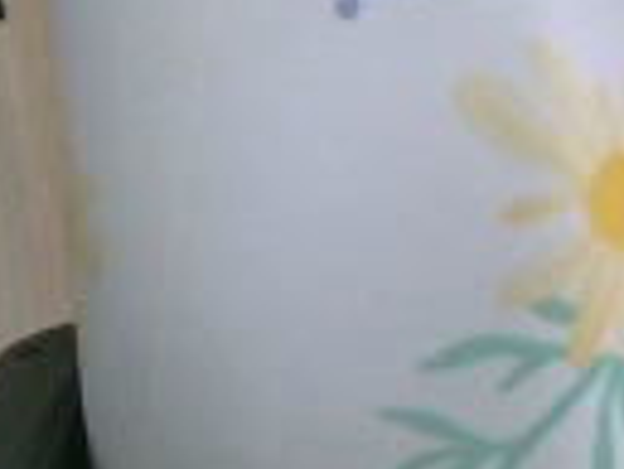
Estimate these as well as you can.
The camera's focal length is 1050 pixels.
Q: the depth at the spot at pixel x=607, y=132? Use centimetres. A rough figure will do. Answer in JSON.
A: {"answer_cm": 5}
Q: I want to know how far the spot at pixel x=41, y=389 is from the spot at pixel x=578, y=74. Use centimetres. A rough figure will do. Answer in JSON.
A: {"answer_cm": 5}
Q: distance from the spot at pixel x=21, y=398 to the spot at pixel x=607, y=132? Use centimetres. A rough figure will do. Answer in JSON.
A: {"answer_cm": 5}
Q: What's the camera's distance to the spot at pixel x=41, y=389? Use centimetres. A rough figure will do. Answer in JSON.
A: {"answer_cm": 8}
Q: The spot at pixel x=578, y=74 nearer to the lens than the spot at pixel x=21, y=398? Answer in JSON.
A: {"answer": true}
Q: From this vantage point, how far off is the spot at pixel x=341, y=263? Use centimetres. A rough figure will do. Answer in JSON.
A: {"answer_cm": 5}
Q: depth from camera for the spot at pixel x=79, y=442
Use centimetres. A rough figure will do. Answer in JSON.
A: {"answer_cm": 8}
